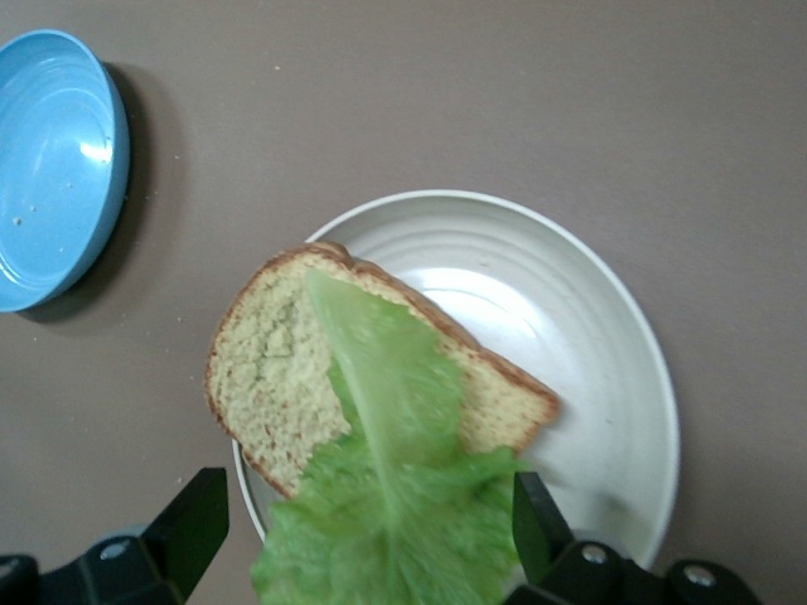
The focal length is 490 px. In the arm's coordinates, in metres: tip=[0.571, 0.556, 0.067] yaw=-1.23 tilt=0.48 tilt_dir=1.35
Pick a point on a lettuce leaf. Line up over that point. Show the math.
Lettuce leaf: at (396, 519)
Going straight down, the gripper lands at: (393, 473)
Gap right in the picture ≈ -0.001 m
Gap up in the picture ≈ -0.018 m
Picture right, in the arm's axes = (cos(yaw), sin(yaw)) = (cos(-1.23), sin(-1.23)) = (0.334, -0.942)
Picture up, in the arm's axes = (-sin(yaw), cos(yaw)) = (0.942, 0.334)
Move = gap right * picture right + gap up * picture up = -0.001 * (0.334, -0.942) + (-0.018) * (0.942, 0.334) = (-0.017, -0.005) m
New position = tip + move = (0.571, 0.556) + (-0.017, -0.005) = (0.554, 0.551) m
Length of the move = sqrt((-0.017)^2 + (-0.005)^2) = 0.018 m
Lined up already (within 0.02 m)? 0.018 < 0.02, so yes
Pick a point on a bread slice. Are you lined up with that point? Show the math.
Bread slice: at (270, 396)
Going straight down, the gripper lands at: (393, 473)
Gap right in the picture ≈ -0.070 m
Gap up in the picture ≈ 0.026 m
Picture right, in the arm's axes = (cos(yaw), sin(yaw)) = (cos(-1.23), sin(-1.23)) = (0.334, -0.942)
Picture up, in the arm's axes = (-sin(yaw), cos(yaw)) = (0.942, 0.334)
Move = gap right * picture right + gap up * picture up = -0.070 * (0.334, -0.942) + 0.026 * (0.942, 0.334) = (0.001, 0.075) m
New position = tip + move = (0.571, 0.556) + (0.001, 0.075) = (0.572, 0.631) m
Length of the move = sqrt(0.001^2 + 0.075^2) = 0.075 m
Lined up (within 0.02 m)? 0.075 >= 0.02, so no
